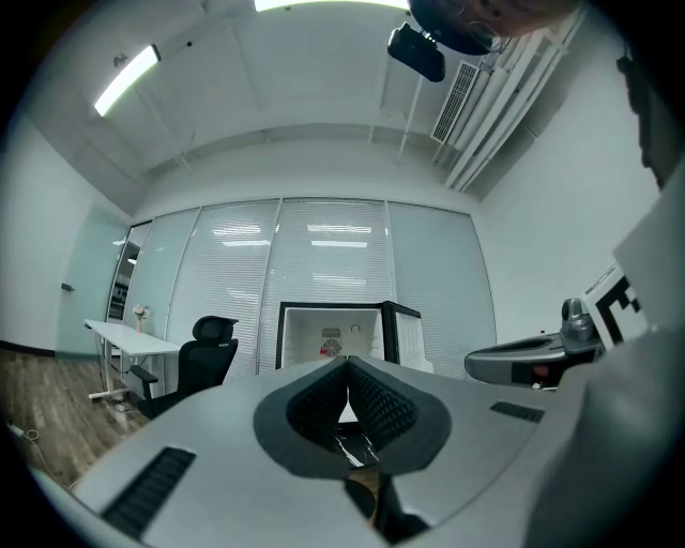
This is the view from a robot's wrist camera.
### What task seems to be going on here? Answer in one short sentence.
A gripper is facing an open white compartment with a red item inside, perhaps to reach for it.

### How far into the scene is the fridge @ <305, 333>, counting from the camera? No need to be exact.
Depth: 74 centimetres.

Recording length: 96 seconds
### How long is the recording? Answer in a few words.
96 seconds

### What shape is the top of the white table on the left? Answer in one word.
Rectangular

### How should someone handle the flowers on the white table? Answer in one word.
Gently

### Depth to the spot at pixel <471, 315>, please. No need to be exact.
123 centimetres, roughly.

